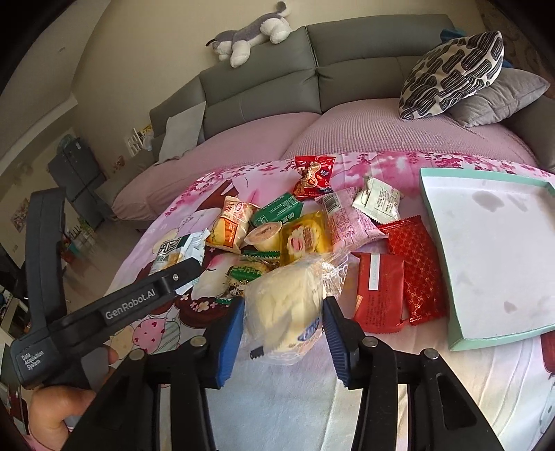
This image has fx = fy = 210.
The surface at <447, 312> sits 13.9 centimetres from the camera.
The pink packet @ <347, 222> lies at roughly 21.9 centimetres from the camera.
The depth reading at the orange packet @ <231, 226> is 29.6 centimetres.
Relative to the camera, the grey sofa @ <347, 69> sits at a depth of 67.9 centimetres.
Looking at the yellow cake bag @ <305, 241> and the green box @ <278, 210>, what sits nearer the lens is the yellow cake bag.
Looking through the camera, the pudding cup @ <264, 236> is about 24.7 centimetres away.
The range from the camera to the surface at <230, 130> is 99.4 centimetres.
